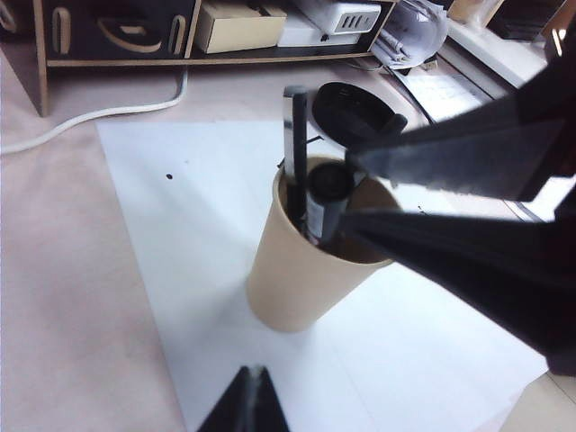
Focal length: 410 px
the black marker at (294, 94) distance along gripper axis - 5 inches
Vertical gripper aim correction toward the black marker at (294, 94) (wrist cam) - Up
